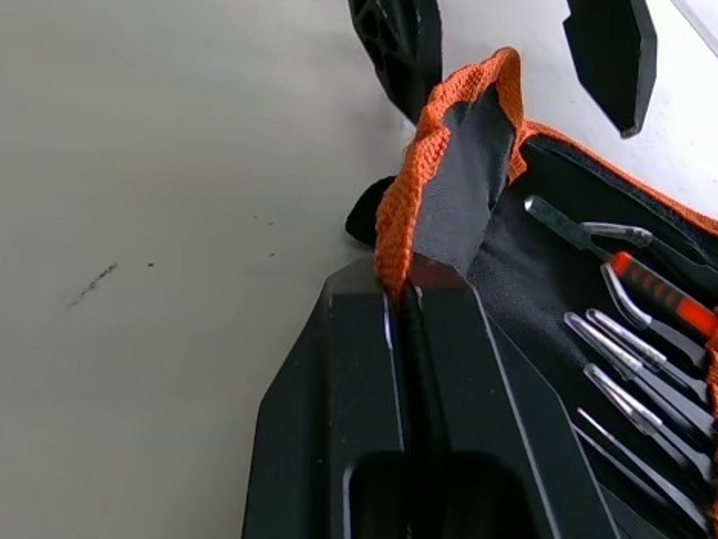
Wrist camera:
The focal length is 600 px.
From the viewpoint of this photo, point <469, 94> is 15 centimeters away.
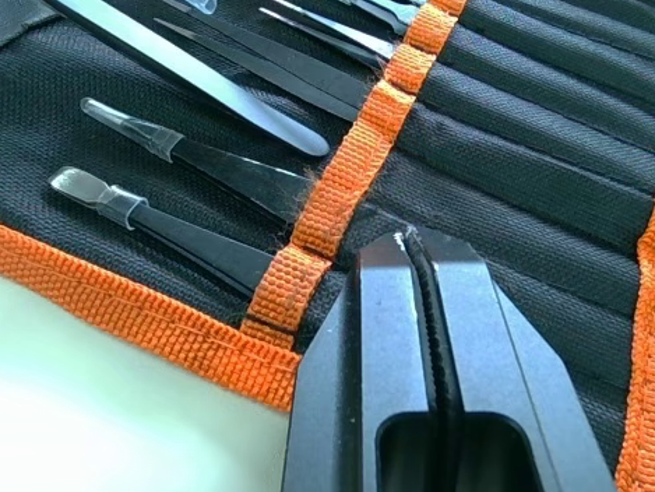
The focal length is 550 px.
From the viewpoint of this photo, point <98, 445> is 9 centimeters away.
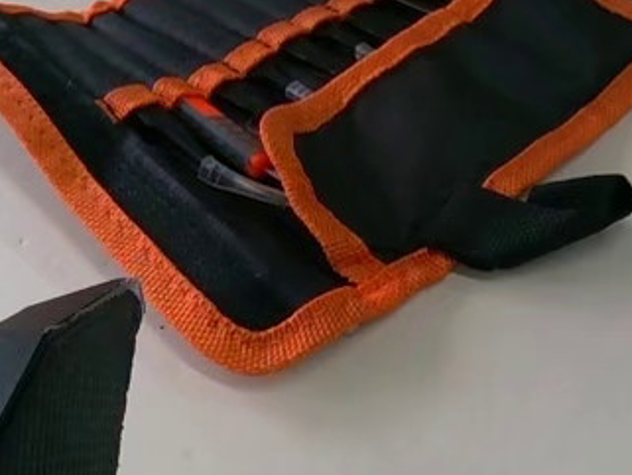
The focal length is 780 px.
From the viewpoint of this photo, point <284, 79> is 23 centimeters away.
